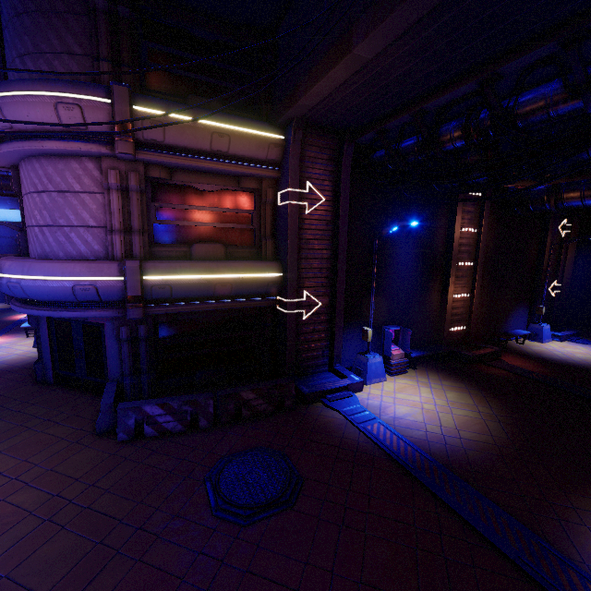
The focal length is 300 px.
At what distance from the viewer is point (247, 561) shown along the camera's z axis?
194 inches

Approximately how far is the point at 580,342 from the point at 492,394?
11446 millimetres

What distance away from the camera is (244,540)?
17.4 ft

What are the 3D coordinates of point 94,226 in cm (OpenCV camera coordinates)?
(-612, -210, 901)

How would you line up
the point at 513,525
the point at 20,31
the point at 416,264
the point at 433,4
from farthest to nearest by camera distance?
the point at 416,264, the point at 20,31, the point at 513,525, the point at 433,4

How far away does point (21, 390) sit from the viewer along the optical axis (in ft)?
34.5

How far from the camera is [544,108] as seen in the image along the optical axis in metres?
6.61

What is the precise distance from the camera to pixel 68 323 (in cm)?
1041

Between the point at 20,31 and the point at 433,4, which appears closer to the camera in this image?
the point at 433,4

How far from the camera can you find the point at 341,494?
6.33 metres

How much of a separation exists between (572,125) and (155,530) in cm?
1240

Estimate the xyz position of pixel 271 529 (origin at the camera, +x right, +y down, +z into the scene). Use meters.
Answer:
(-0.46, 4.37, 5.51)

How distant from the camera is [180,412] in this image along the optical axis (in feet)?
27.5

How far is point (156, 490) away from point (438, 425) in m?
7.74

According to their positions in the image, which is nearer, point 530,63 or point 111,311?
point 530,63

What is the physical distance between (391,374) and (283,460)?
6639mm

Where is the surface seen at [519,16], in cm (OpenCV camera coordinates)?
(395, -492, 521)

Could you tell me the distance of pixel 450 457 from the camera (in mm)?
7539

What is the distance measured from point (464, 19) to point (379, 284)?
891 centimetres

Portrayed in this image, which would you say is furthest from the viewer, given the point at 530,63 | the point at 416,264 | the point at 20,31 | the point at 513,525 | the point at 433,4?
the point at 416,264

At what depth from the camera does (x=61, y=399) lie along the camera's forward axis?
995 centimetres

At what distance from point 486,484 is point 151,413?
8.47 metres
